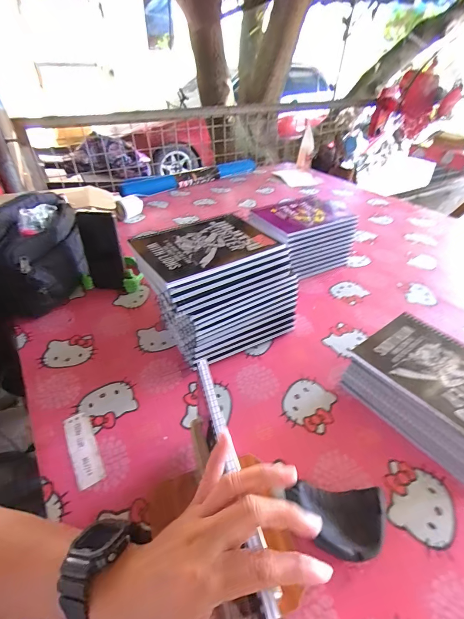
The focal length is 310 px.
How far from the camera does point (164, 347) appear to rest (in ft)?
1.78

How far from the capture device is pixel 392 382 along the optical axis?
16.39 inches

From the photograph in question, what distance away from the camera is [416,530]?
0.33 m

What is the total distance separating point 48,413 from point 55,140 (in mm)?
1497

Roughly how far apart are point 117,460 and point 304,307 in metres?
0.42

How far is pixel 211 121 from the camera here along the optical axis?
4.123 ft

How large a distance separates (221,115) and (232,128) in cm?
7.7

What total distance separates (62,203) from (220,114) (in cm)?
85.8

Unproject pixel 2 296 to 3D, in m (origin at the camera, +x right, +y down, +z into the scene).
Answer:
(-0.435, -0.025, 0.594)

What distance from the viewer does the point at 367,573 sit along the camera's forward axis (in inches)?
12.02

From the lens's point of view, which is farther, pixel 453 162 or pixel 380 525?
pixel 453 162

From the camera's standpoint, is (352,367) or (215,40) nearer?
(352,367)

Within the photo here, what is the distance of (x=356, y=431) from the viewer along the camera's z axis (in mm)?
417

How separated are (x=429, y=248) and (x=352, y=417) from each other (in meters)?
0.62

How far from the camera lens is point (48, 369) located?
509 millimetres

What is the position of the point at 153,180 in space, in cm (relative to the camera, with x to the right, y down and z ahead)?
(-28.1, -46.3, 112.7)

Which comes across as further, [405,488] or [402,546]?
[405,488]

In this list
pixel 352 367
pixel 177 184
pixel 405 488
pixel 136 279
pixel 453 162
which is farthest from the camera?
pixel 453 162

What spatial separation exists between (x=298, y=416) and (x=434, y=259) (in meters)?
0.60

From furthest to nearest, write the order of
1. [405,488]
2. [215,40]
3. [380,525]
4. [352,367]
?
[215,40], [352,367], [405,488], [380,525]

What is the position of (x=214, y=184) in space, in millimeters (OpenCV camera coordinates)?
(-69, -503, 1255)

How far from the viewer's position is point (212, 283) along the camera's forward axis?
43.0cm

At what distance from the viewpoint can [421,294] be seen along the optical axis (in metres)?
0.66
